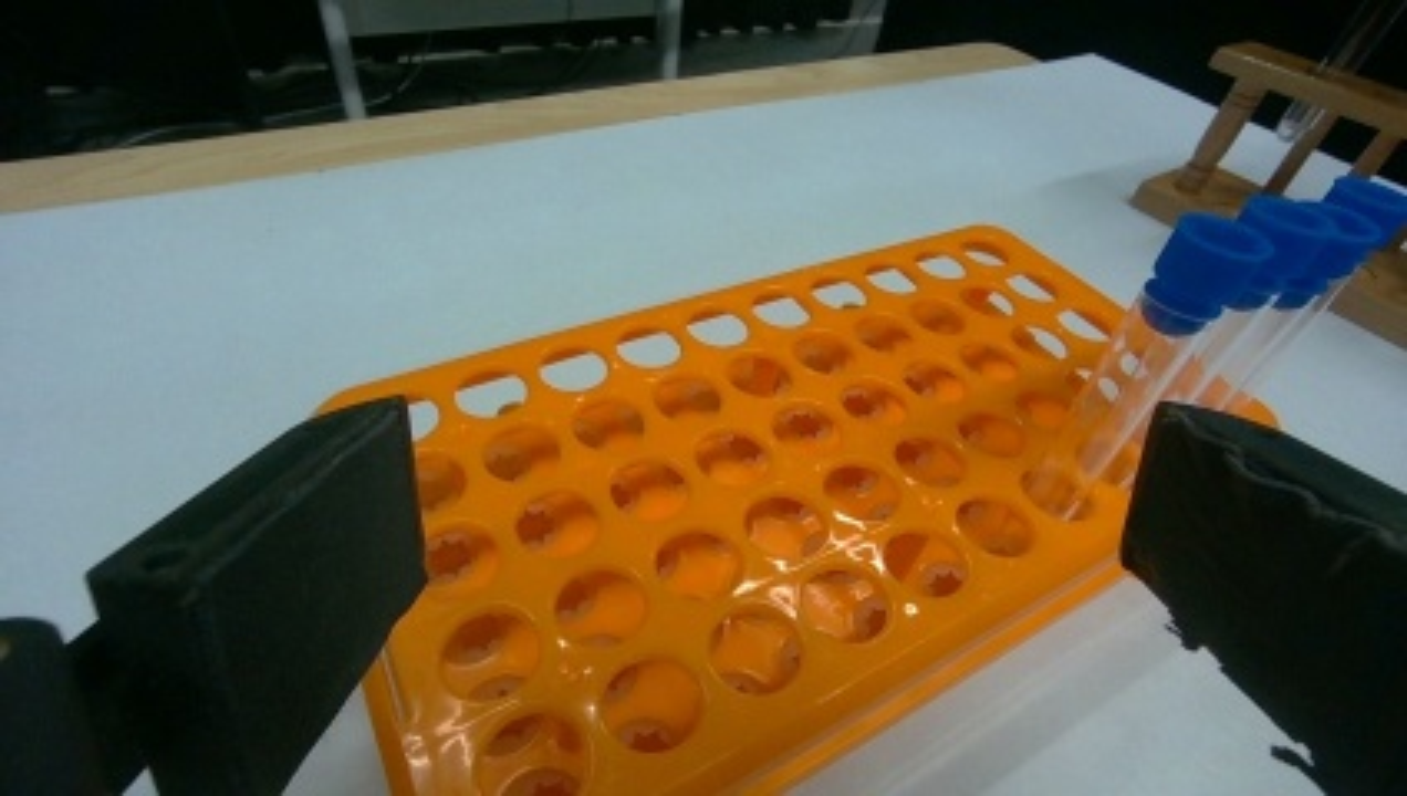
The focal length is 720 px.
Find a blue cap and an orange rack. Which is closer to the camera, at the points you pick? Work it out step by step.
Blue cap: pixel (1212, 257), depth: about 12.8 cm
Orange rack: pixel (744, 548), depth: about 15.8 cm
Comparison: 12.8 < 15.8
Answer: blue cap
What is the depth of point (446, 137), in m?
0.426
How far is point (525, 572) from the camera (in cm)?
15.0
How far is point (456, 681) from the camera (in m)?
0.134
